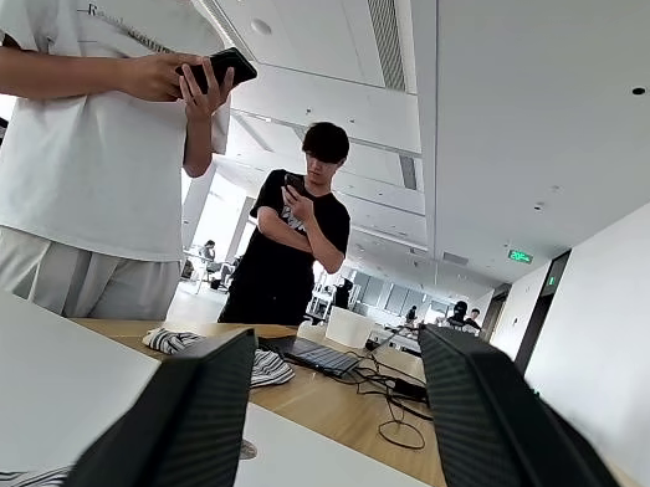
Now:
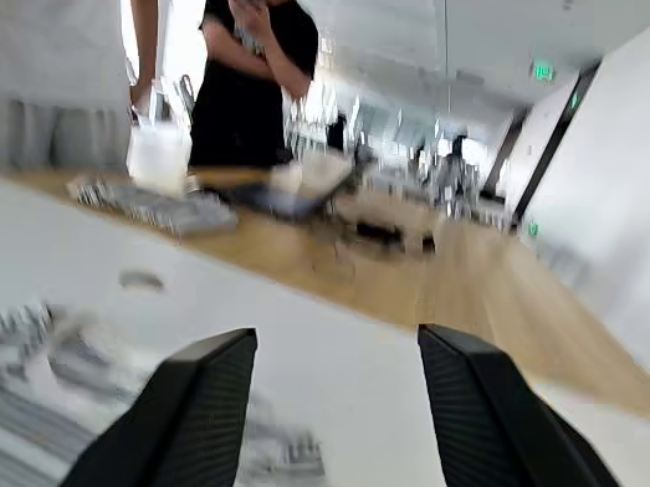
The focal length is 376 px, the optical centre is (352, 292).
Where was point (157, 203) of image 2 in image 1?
hidden
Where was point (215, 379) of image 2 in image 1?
on the gripper
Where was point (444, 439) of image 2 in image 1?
on the gripper
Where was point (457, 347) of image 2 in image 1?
on the gripper
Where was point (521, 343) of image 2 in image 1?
out of view
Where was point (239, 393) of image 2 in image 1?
on the gripper
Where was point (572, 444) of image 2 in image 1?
on the gripper
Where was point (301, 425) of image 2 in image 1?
out of view
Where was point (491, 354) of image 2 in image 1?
on the gripper
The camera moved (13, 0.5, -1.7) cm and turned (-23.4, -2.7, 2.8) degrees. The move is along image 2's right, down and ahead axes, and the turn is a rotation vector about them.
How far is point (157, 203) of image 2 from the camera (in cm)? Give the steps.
In image 1: hidden, so can't triangulate
Estimated depth ~ 67.3 cm
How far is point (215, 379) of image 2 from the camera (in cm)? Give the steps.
In image 1: it moves with the camera, so can't triangulate
Estimated depth ~ 7.6 cm
